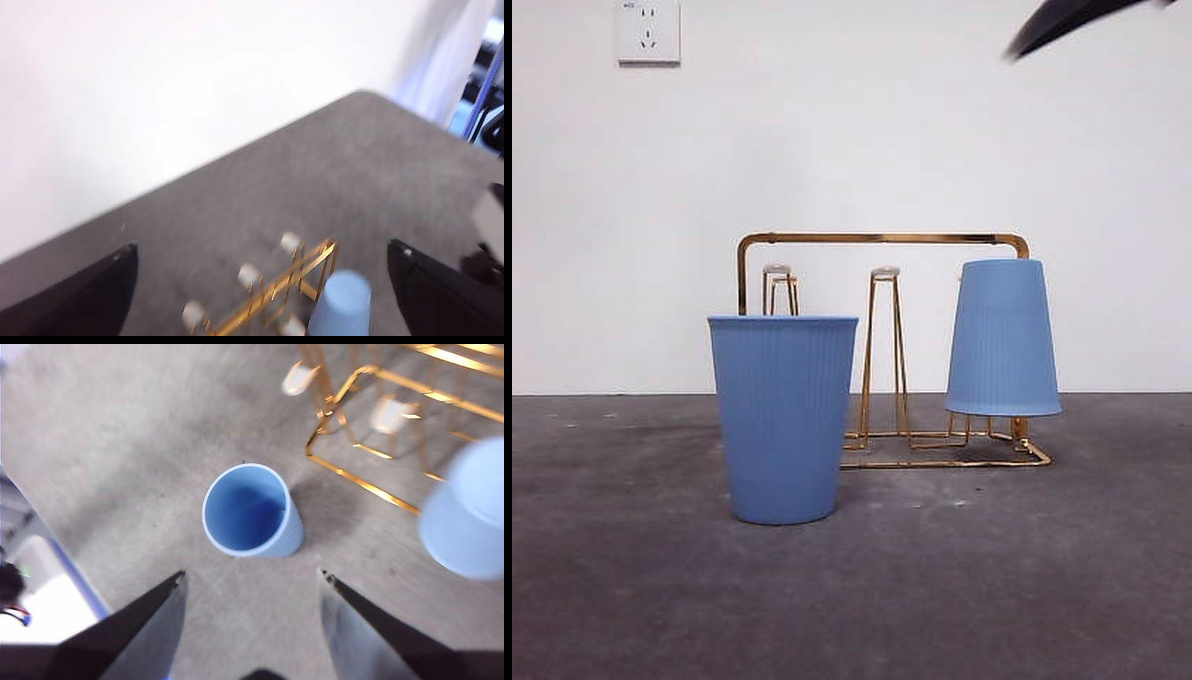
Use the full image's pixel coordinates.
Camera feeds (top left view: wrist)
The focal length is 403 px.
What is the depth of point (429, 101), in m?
1.507
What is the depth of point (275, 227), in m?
0.776
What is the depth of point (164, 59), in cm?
69.4
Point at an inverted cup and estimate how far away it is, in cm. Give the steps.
Pixel: (340, 317)
Opposite edges: (313, 309), (369, 323)
Size in the image = √((369 - 313)² + (323 - 309)²) = 58 px
Real size ≈ 7.3 cm
Depth = focal length · real size / size in the image = 403 · 7.3 / 58 = 50.7 cm
